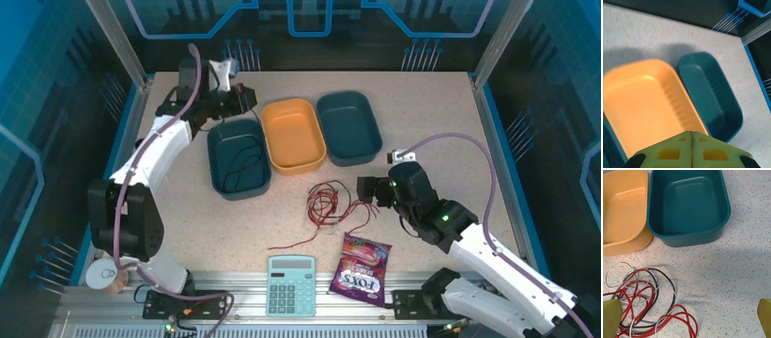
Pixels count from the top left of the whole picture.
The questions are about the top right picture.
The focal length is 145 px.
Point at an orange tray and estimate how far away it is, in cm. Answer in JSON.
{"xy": [641, 105], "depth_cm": 31.7}
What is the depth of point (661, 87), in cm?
35.6
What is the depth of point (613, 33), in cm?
33.8
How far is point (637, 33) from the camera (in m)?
0.379
